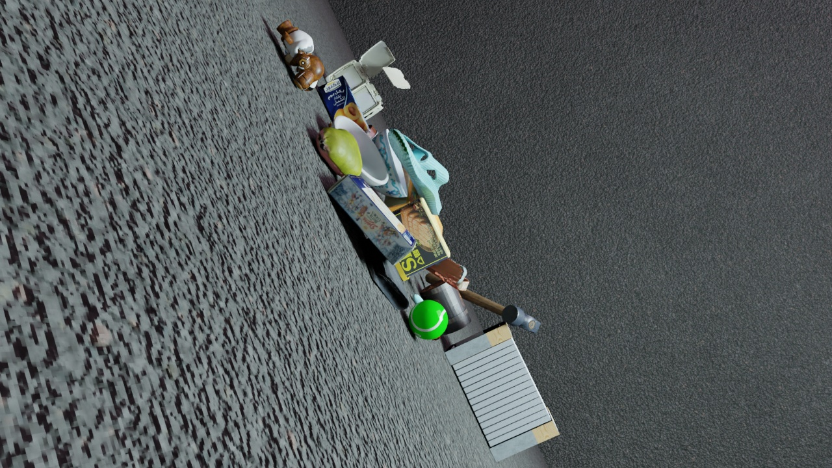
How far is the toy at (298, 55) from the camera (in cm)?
103.0
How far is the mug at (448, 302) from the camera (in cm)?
135.4
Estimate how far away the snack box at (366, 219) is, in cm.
91.8
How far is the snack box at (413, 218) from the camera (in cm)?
136.0
